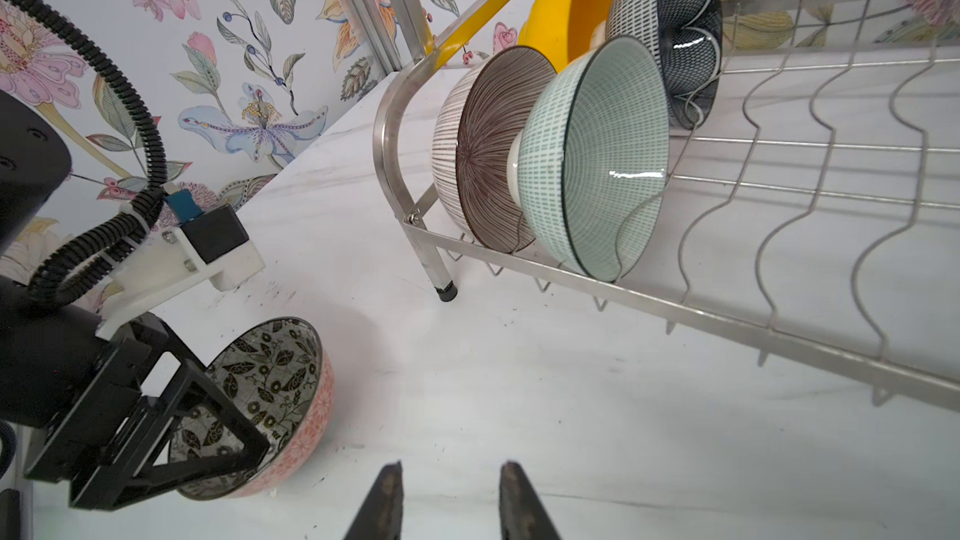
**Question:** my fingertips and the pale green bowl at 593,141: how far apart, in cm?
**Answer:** 20.6 centimetres

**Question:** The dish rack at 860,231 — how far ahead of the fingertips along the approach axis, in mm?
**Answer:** 148 millimetres

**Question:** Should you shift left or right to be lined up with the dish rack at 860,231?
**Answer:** Right

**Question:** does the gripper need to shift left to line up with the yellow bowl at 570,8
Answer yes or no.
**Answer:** No

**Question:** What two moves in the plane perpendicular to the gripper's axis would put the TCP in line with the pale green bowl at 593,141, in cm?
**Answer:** 9.3 centimetres right, then 4.8 centimetres up

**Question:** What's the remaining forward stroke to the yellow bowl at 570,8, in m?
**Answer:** 0.222 metres

